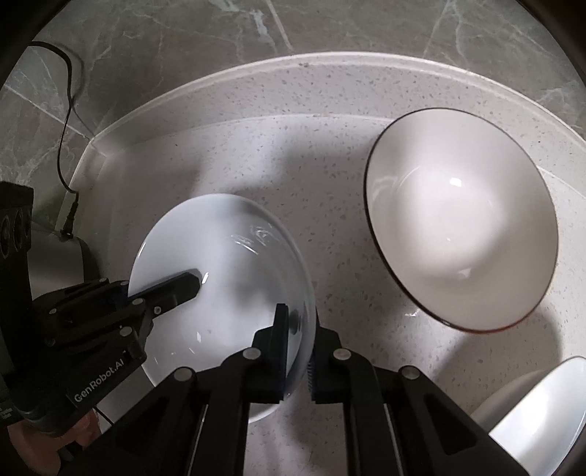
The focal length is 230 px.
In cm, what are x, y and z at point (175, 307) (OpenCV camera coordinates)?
(-8.0, 3.7, 13.5)

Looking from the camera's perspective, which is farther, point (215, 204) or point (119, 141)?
point (119, 141)

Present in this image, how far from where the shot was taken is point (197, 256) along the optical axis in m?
0.150

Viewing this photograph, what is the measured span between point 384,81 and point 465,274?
154 millimetres

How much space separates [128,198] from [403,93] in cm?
36.0

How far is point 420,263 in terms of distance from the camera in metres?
0.139

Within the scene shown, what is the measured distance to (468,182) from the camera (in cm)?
13.7

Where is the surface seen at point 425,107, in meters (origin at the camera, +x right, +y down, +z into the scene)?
(0.106, -0.118, 0.130)

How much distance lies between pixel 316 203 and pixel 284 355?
124mm

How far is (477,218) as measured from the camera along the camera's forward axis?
0.433 feet

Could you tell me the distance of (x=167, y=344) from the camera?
0.431ft

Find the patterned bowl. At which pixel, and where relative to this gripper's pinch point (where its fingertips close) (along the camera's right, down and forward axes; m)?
(462, 238), offset (0.125, -0.048, 0.005)

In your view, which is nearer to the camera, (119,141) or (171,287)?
(171,287)

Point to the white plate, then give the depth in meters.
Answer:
(220, 286), 0.158 meters

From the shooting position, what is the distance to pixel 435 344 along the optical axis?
124 mm

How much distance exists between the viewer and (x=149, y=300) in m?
0.120

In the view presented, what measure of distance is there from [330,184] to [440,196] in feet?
0.295

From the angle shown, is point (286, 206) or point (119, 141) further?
point (119, 141)

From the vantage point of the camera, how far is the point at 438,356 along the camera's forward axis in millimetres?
121
